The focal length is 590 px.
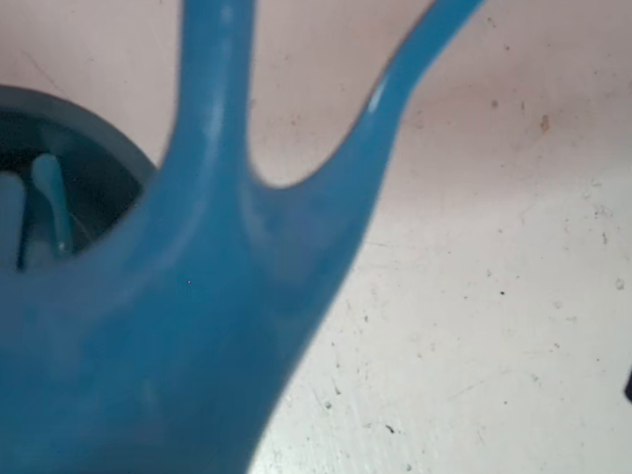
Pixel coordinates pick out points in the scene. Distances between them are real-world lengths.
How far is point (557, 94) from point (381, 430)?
15.2cm

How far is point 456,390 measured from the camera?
263mm

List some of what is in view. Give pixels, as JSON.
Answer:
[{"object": "blue rake", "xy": [14, 380]}]

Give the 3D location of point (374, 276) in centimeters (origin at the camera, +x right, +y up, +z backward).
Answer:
(2.0, -1.5, -24.4)

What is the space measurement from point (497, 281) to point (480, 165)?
46mm

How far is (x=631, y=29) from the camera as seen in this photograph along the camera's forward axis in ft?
0.997

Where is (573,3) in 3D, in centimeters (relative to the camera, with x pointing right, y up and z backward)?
(10.2, 9.1, -28.8)

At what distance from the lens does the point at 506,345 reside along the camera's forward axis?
27.4 cm

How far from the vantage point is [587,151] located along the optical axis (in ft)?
0.962

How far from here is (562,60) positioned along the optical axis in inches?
11.26

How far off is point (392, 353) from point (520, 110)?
4.31 inches

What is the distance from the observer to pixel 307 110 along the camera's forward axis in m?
0.229

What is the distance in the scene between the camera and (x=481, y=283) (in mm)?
268

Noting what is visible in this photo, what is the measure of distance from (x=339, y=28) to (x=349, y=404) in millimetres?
135

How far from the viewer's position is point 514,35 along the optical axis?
274 mm
